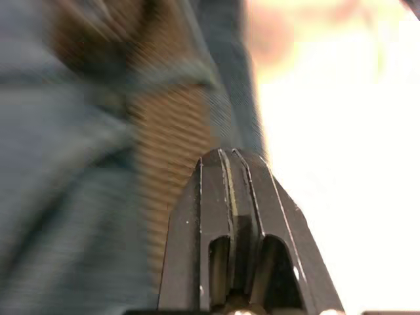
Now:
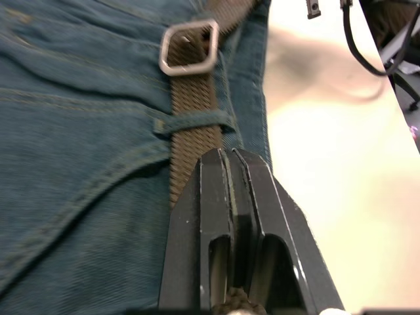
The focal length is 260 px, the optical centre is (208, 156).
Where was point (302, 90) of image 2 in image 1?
[309, 27]
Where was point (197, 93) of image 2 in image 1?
moved
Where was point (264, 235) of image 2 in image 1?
on the gripper
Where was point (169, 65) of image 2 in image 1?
moved
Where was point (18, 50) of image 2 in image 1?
out of view
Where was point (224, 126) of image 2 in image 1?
moved
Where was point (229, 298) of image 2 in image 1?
on the gripper
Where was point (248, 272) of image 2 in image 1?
on the gripper
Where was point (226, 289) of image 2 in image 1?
on the gripper
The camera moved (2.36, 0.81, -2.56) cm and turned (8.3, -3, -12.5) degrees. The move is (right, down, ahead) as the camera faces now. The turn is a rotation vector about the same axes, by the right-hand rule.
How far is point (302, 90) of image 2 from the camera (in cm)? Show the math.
In image 1: (309, 27)
Lens distortion: small
With the camera's turn undone = (309, 27) rotated by (-8.3, 3, 12.5) degrees = (340, 93)
Disparity in x = 340 - 302 = 38 px
Pixels from centre = 340 - 208 = 132 px
Depth = (focal length × move right - pixels from centre × move ahead) / disparity = (260 × 2.36 - 132 × (-2.56)) / 38 = (613.6 - (-337.92)) / 38 = 951.52 / 38 = 25.0 cm
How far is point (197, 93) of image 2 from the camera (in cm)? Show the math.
In image 1: it moved, so can't triangulate
Estimated depth ≈ 15.9 cm
